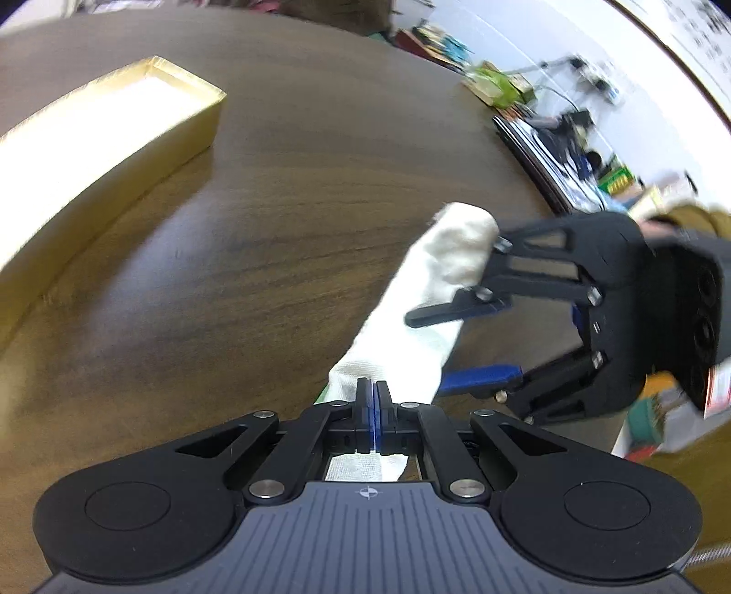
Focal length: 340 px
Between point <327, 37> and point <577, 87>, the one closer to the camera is point <327, 37>.
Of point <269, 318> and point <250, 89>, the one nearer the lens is point <269, 318>.
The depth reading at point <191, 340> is 0.160 m.
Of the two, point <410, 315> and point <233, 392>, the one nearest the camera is point <233, 392>.
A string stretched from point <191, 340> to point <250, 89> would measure 0.263 m.
